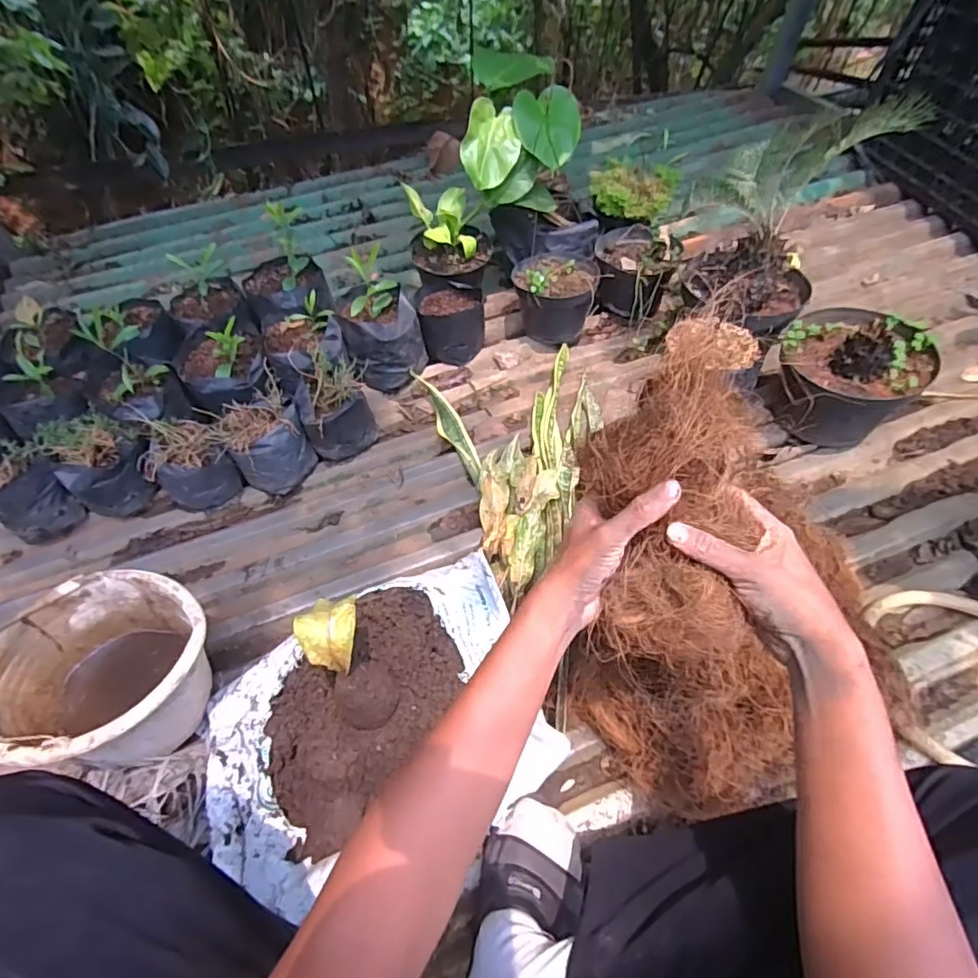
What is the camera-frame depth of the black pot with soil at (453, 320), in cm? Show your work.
Edges: (449, 283), (449, 365)
Actual span parallel to the image plane ≈ 16.8 cm
Span in pixels = 365 − 283 = 82 px
Focal length ≈ 560 px
Depth = focal length × actual span ÷ span in pixels = 560 × 16.8 ÷ 82 = 114.7 cm
